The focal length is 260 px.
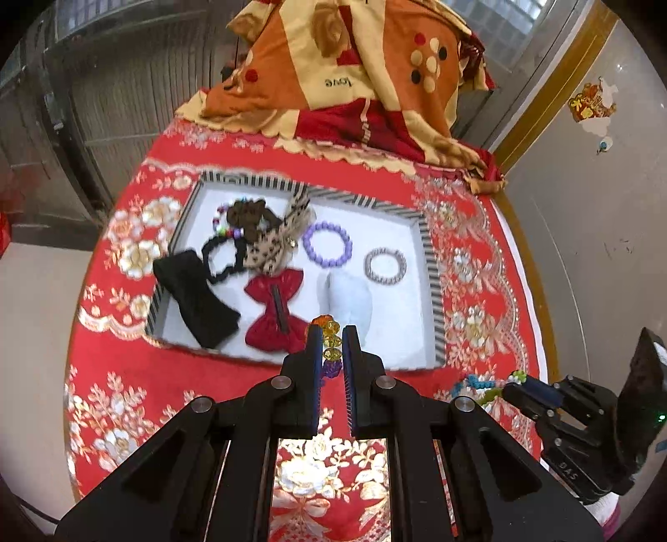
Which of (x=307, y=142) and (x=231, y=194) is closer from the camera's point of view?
(x=231, y=194)

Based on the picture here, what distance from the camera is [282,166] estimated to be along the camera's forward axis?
39.0cm

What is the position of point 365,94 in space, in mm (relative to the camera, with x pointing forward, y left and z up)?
(443, -74, 375)

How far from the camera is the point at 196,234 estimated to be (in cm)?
29.6

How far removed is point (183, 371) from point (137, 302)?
0.102m

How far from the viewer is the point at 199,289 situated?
0.235 m

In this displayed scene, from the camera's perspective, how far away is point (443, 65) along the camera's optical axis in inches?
16.29

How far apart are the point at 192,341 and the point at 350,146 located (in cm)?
42.4

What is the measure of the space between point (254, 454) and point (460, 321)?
14.26 inches

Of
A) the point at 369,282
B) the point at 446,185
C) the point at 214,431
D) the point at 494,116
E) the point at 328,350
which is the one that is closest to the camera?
the point at 214,431

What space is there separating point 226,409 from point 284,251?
0.240 m

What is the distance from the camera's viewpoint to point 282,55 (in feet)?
1.200

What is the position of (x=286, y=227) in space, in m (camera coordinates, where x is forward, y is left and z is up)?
(0.312, 0.055, 0.056)

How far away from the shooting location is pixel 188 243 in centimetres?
28.8

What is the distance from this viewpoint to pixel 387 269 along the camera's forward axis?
346 millimetres

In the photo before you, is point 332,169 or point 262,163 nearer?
point 262,163

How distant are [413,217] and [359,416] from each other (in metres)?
0.350

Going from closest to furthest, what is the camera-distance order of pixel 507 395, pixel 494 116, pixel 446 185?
pixel 507 395, pixel 446 185, pixel 494 116

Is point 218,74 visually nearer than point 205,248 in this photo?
No

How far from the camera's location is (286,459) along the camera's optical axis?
8.41 inches

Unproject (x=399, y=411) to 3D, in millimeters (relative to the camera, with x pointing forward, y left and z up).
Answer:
(66, -20, -41)

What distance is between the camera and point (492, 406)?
11.45 inches

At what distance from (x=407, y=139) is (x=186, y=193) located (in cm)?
44.3
